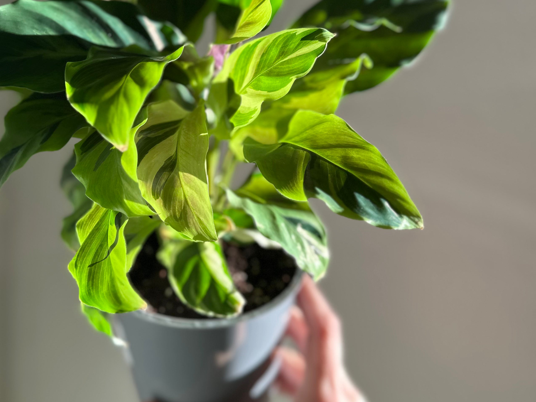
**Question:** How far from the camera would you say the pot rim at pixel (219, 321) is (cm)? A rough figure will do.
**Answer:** Close to 58 centimetres.

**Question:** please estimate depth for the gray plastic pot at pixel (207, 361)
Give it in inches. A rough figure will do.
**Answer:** 24 inches.

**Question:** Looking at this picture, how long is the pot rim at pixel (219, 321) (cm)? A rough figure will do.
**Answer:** 12 centimetres.

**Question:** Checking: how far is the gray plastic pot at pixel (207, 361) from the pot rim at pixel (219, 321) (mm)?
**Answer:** About 46 millimetres, straight-line.

